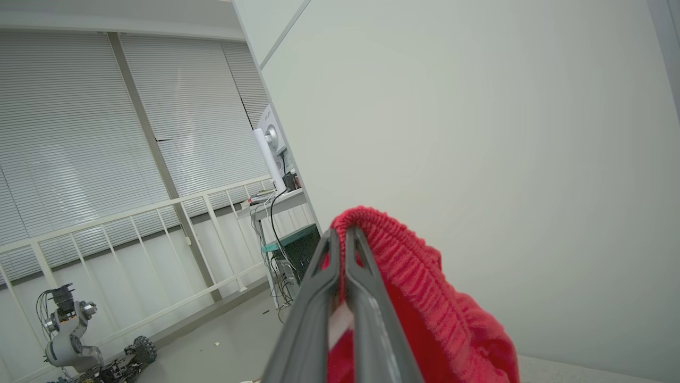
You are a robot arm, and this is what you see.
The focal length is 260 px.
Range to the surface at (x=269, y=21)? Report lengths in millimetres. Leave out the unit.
792
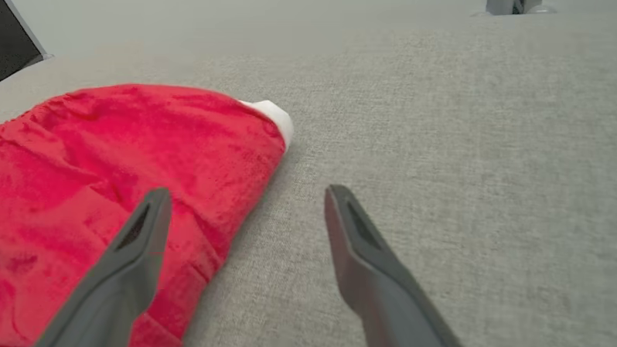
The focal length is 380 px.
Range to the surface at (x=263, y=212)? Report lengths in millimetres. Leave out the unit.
176
